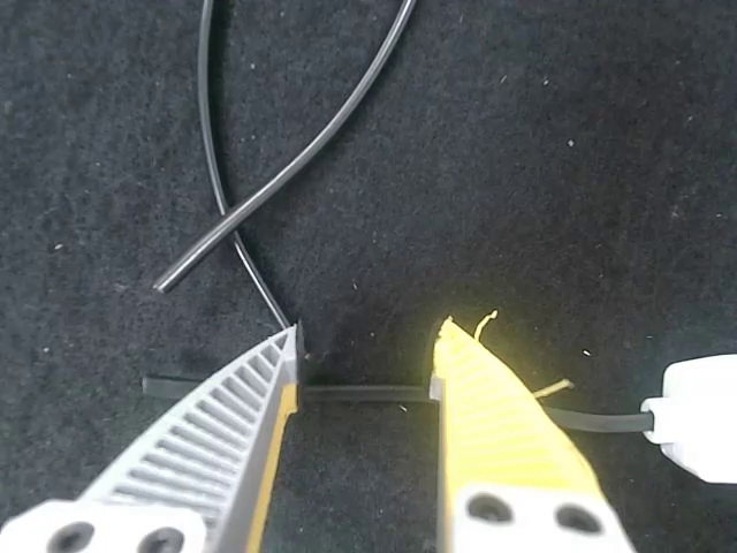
depth at pixel 359,373 (cm): 14.4
distance pixel 119,183 to pixel 387,429 (cm): 9.7
camera-to-pixel 204,280 distance (cm): 14.0
